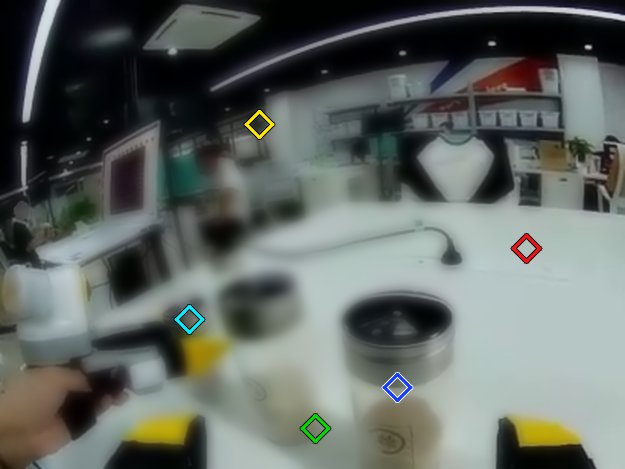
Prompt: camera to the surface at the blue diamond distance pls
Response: ~12.4cm

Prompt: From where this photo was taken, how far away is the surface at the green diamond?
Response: ~20.7cm

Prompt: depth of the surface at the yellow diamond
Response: ~613.8cm

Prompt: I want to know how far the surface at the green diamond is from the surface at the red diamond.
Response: ~51.8cm

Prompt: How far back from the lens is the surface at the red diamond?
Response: ~50.8cm

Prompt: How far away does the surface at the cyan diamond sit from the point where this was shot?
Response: ~25.5cm

